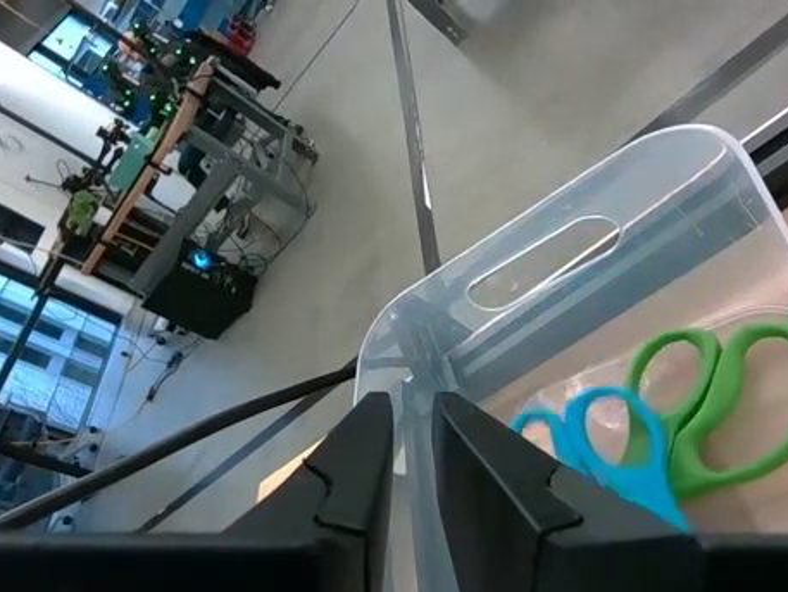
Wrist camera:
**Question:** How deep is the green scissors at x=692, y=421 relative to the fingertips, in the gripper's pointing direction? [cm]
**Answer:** 6.8 cm

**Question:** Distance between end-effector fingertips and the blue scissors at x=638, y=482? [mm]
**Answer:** 116 mm

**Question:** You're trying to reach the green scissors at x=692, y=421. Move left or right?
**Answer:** right

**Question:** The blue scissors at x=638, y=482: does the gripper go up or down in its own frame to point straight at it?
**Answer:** down

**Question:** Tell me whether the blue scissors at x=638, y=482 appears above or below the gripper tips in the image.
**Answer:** below

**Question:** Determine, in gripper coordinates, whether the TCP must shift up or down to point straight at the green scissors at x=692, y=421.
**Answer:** down

